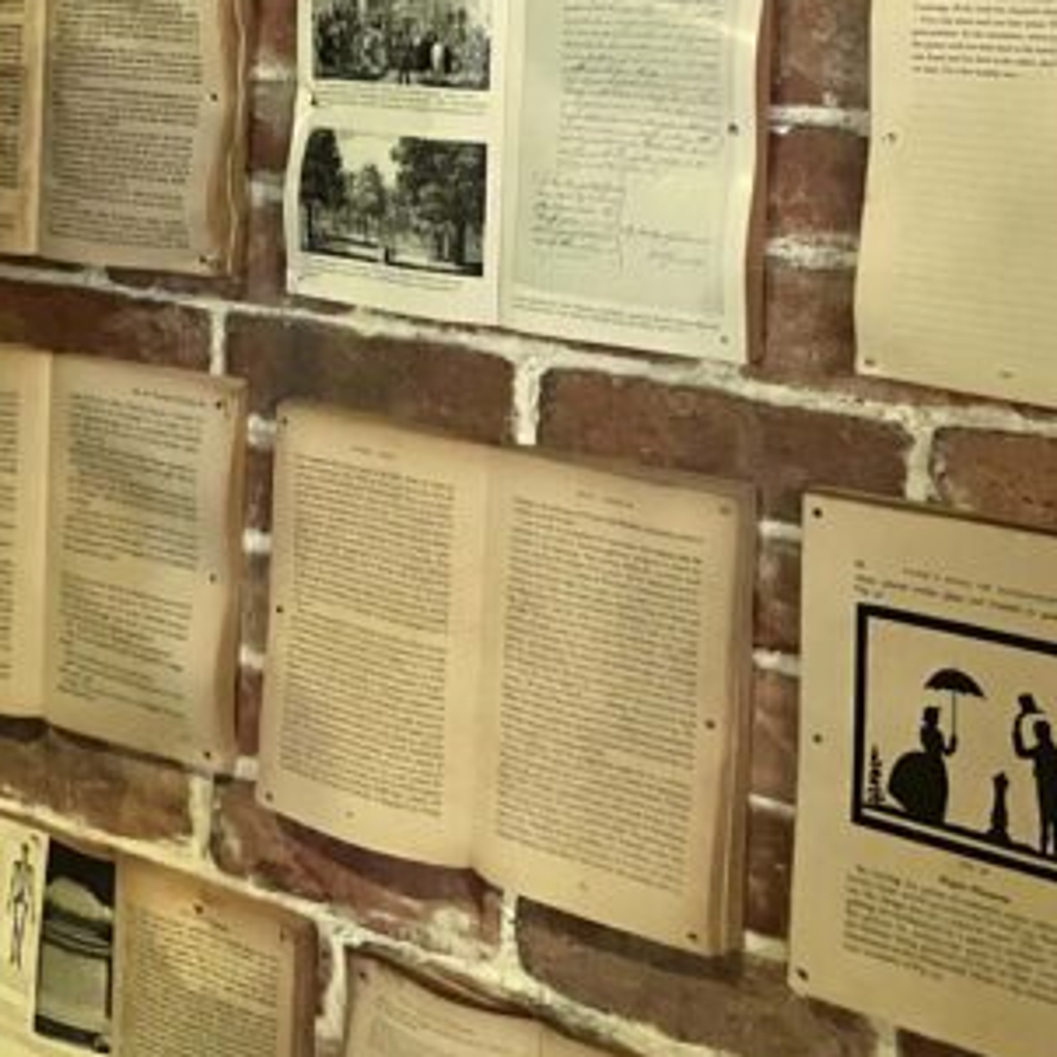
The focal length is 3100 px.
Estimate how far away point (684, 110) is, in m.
1.32
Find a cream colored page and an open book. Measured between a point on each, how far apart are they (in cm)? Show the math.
Cream colored page: at (985, 789), depth: about 125.4 cm
Open book: at (516, 666), depth: about 137.8 cm
Offset across the image: about 18.8 cm
Depth offset = 137.8 - 125.4 = 12.4 cm
Straight-line distance = sqrt(offset across the image^2 + depth offset^2) = sqrt(18.8^2 + 12.4^2) = 22.5 cm
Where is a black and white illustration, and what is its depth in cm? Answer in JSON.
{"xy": [988, 747], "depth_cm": 125.3}
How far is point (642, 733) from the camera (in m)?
1.34
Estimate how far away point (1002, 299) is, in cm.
123.9
